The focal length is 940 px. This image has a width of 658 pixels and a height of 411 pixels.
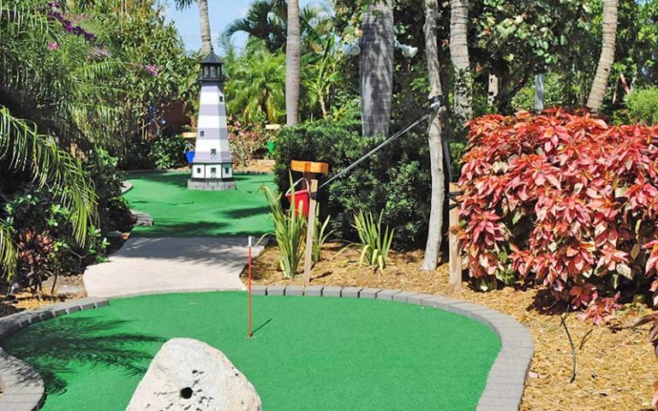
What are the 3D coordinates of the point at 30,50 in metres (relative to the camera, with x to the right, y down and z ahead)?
(-2.63, -1.36, 8.31)

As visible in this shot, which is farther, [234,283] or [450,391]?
[234,283]

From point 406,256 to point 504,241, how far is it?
2.09 metres

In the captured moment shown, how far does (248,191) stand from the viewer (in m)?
18.5

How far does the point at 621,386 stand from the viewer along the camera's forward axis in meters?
5.88

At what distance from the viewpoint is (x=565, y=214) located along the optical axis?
7301 mm

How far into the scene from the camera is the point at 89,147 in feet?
33.9

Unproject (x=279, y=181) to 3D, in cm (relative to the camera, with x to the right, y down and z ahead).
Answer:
(-62, -30, 1192)

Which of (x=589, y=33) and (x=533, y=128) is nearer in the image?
(x=533, y=128)

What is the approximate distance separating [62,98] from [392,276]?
3.73m

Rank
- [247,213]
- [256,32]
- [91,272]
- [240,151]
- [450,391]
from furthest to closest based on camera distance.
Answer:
[256,32] > [240,151] > [247,213] > [91,272] > [450,391]

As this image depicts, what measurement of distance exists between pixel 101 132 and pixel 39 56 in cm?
229

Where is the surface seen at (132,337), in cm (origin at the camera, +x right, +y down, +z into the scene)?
(-154, 104, 738)

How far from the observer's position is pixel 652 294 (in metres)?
7.46

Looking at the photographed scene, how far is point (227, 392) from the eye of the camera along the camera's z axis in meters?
4.07

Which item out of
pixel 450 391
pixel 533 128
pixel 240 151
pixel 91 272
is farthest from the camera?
pixel 240 151

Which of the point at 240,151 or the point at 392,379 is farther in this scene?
the point at 240,151

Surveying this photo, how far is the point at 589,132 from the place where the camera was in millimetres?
8180

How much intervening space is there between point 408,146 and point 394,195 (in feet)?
1.87

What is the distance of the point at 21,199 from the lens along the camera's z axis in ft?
30.4

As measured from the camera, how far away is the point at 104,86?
36.3 feet

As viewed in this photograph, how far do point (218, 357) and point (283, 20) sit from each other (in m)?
35.2

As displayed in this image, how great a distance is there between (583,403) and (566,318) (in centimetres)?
198
